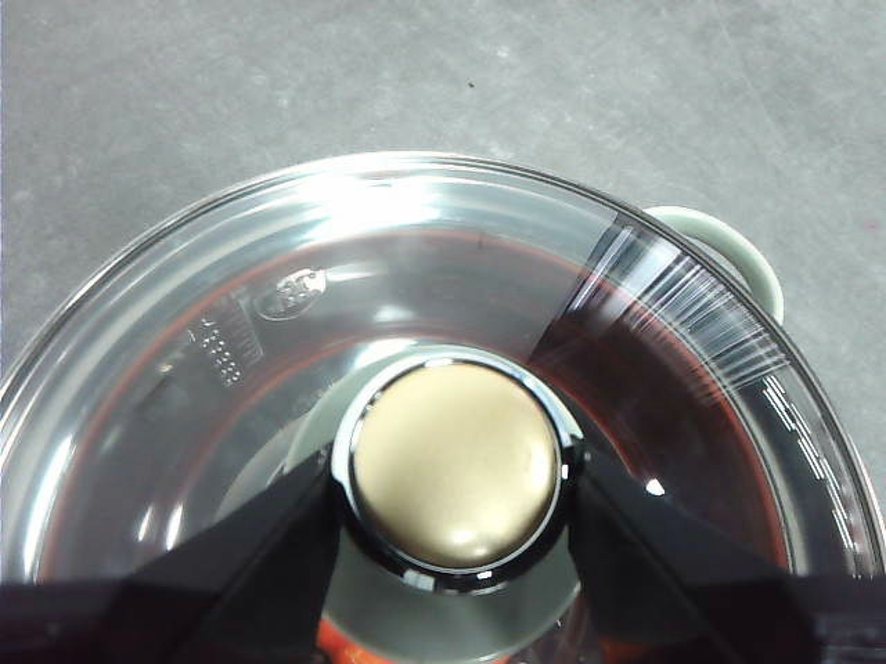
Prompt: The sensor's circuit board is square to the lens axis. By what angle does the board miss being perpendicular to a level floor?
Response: 63°

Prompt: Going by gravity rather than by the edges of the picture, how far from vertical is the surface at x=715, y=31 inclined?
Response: 90°

